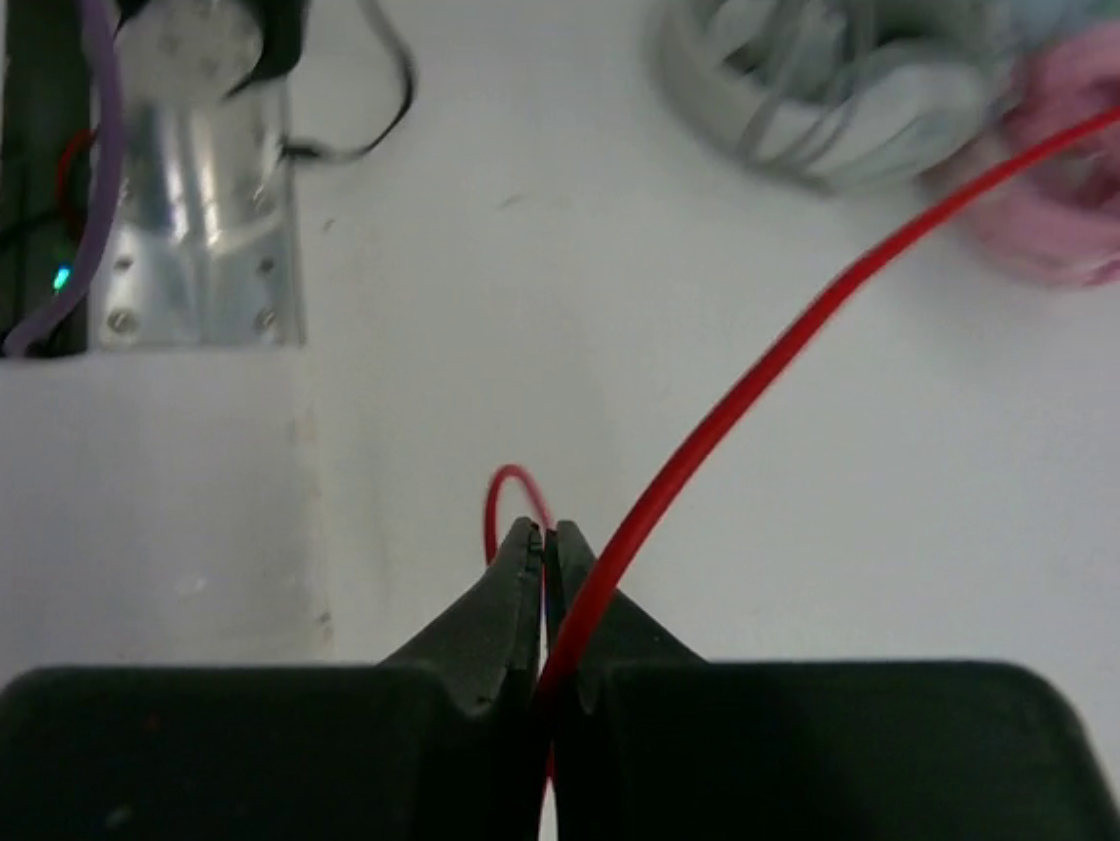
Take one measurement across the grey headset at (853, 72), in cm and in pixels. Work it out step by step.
Actual size ≈ 20.8 cm
Edges: (667, 10), (985, 116)
Size in pixels = √((985 - 667)² + (116 - 10)²) = 335 px
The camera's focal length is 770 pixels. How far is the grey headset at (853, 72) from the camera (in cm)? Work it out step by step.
Depth = focal length · actual size / size in pixels = 770 · 20.8 / 335 = 47.8 cm
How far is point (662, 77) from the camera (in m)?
0.497
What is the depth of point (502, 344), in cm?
39.2
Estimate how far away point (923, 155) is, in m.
0.471
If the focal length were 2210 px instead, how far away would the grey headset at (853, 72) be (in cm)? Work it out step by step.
Depth = focal length · actual size / size in pixels = 2210 · 20.8 / 335 = 137.2 cm
